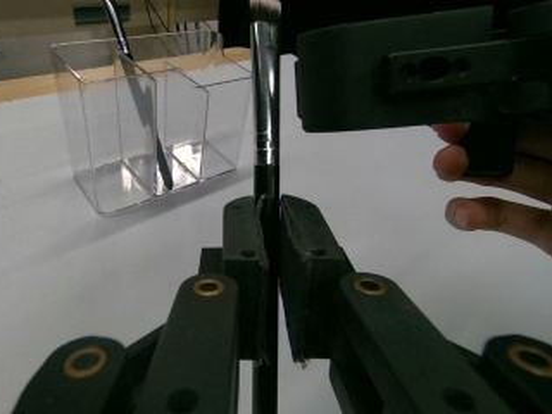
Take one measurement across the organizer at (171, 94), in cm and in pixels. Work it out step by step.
Actual size ≈ 11.5 cm
Edge pixels: (146, 36), (174, 191)
Apparent size = sqrt((174 - 146)^2 + (191 - 36)^2) = 158 px
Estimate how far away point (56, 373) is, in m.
0.055
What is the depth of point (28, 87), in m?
0.432
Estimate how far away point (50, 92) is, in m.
0.427
